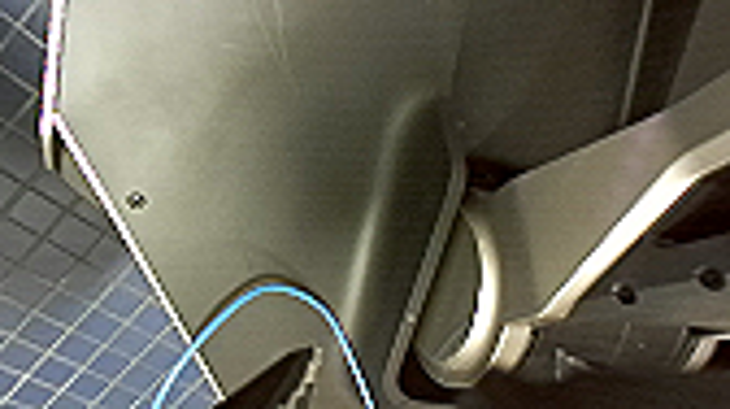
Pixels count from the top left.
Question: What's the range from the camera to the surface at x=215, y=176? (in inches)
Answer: 9 inches.

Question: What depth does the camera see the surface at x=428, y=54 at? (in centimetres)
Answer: 25 centimetres.

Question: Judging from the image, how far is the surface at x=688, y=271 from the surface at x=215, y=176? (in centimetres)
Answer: 24 centimetres.

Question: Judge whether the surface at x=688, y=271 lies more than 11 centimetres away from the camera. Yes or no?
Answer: Yes.

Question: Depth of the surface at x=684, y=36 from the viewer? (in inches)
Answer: 12 inches.

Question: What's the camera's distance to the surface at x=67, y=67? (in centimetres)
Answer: 20 centimetres.

